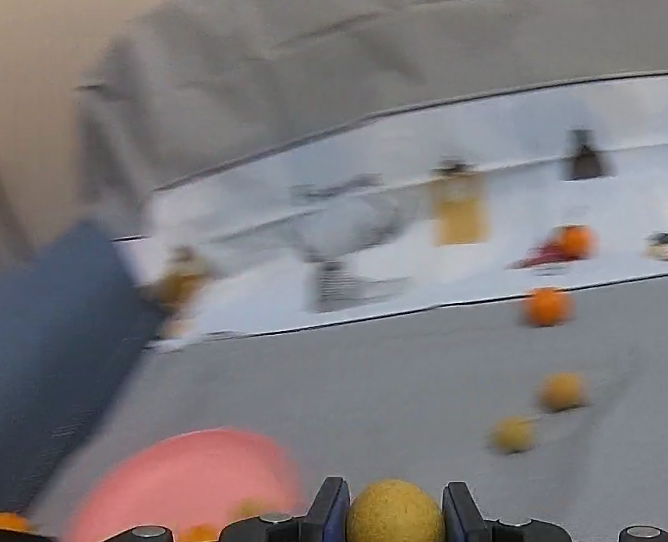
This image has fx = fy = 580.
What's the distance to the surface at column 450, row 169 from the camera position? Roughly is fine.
70 cm.
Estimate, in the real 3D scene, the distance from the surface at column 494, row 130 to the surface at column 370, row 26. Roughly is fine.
20 cm.
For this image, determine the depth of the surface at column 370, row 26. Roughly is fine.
68 cm.
